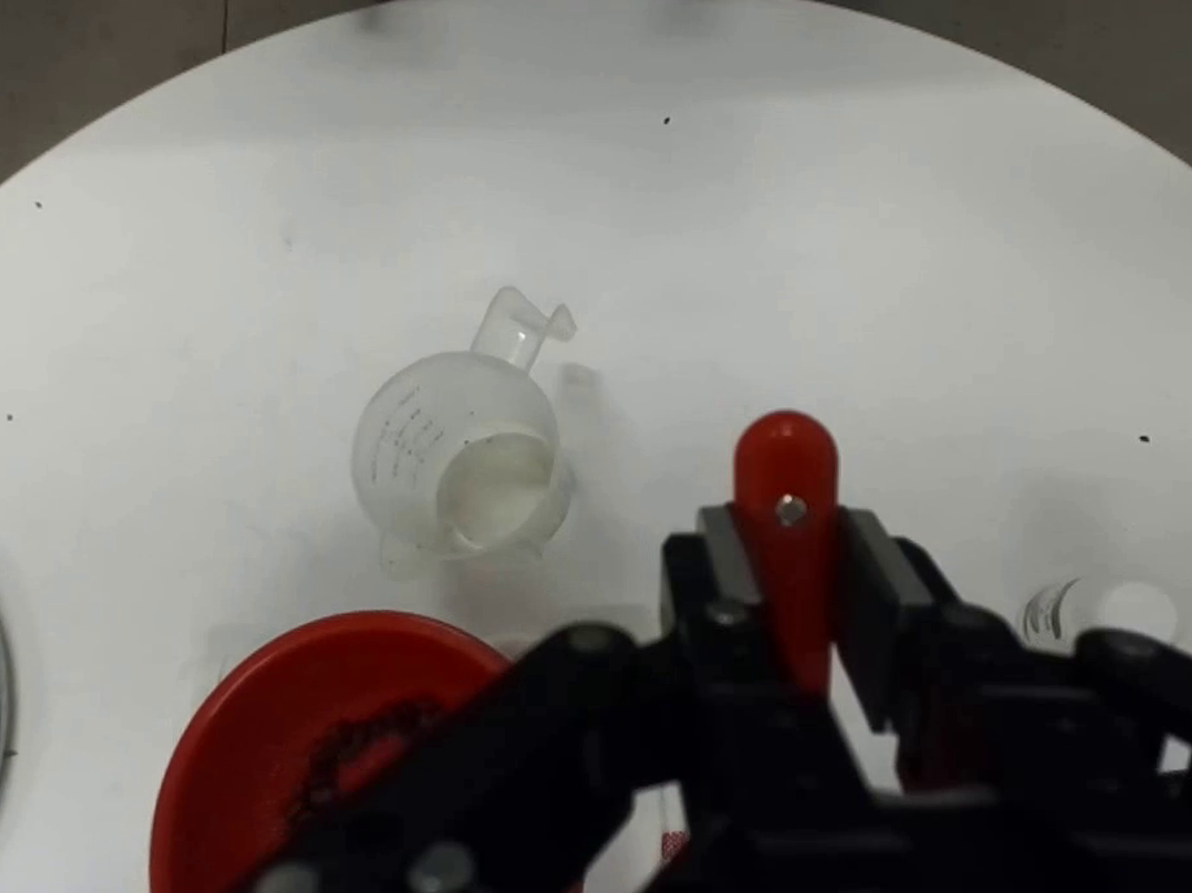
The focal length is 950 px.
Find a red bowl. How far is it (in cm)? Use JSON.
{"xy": [369, 666], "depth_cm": 38.9}
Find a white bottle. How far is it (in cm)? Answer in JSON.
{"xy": [1096, 601], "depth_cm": 34.4}
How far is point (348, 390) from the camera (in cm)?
47.4
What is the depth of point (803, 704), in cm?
10.3
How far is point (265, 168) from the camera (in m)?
0.504
